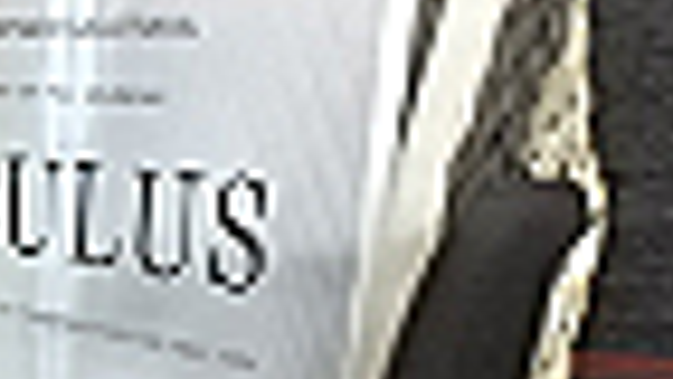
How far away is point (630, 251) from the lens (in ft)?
0.995

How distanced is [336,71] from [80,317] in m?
0.088

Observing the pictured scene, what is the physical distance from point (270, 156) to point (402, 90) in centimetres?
3.1

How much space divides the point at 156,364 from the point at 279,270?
4.1cm

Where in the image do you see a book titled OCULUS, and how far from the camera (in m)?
[99, 288], 0.200 m

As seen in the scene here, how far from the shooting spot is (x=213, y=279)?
18.8 centimetres

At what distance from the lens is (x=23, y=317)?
0.208 meters

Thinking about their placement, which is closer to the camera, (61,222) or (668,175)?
(61,222)

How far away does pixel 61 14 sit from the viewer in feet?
0.667

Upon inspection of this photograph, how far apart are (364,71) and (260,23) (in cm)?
2.6

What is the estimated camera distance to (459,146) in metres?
0.146

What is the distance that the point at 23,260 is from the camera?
0.208 metres

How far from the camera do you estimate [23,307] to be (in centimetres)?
20.8

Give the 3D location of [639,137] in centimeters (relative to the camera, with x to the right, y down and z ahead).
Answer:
(10.0, -1.7, 31.7)

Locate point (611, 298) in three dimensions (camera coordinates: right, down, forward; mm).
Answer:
(88, 37, 299)

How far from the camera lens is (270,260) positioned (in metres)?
0.184

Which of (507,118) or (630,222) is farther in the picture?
(630,222)
